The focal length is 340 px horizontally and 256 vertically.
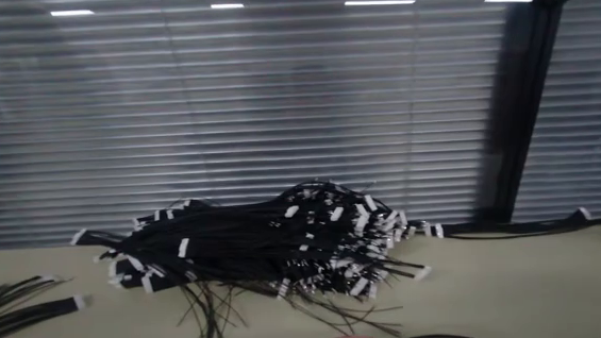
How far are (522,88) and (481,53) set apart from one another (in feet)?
0.564

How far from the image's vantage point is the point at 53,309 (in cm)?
40.7

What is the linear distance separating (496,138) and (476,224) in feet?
0.683

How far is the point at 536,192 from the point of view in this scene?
0.603 meters

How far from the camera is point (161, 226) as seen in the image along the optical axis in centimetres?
52.0

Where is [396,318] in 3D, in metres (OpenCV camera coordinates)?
(0.107, 0.222, 0.348)

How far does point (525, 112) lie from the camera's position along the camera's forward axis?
1.738 ft

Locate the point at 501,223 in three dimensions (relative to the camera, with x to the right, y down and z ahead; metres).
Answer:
(0.374, 0.135, 0.596)

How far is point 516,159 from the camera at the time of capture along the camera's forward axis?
563mm

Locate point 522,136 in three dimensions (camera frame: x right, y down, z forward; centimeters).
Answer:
(36.1, -6.8, 54.1)

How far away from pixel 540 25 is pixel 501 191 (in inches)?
13.32

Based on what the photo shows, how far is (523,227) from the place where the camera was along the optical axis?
0.573 m

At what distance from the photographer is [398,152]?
60.6 centimetres

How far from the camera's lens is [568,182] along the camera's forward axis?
60.4cm

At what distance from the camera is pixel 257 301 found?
402mm
